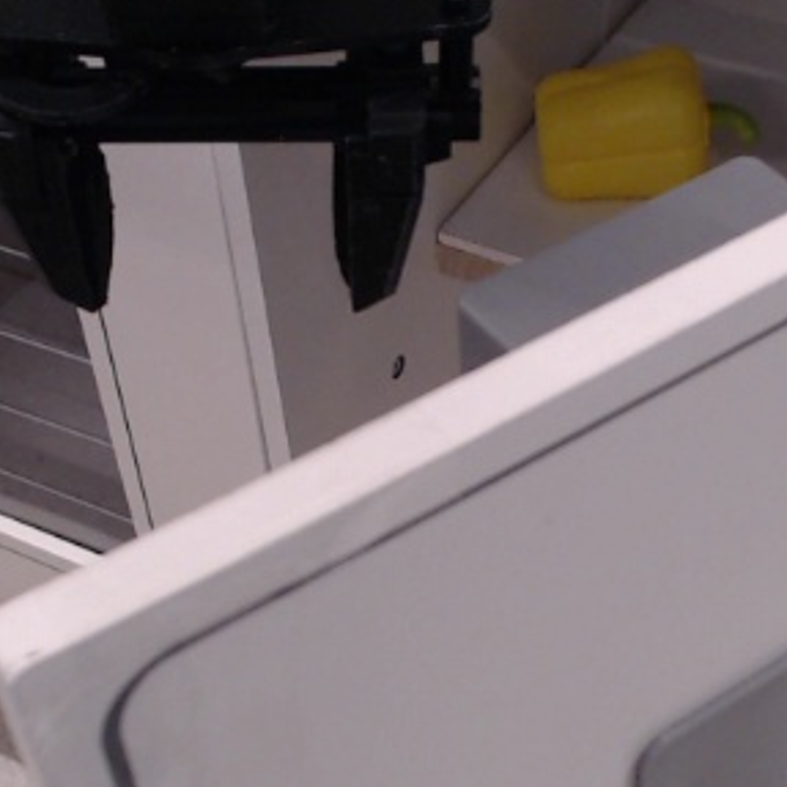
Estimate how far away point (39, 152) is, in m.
0.300
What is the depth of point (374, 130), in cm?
29.9
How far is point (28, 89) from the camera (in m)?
0.298
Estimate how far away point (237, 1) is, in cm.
27.7
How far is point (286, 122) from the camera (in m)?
0.308
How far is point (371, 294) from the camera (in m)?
0.337
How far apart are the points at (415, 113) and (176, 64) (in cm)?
4.3
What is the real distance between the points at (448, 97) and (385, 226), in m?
0.027
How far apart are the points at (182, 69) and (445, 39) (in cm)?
4.6
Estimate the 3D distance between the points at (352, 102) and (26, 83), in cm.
5.8
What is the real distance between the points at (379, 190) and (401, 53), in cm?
2.5
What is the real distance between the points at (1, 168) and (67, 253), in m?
0.024
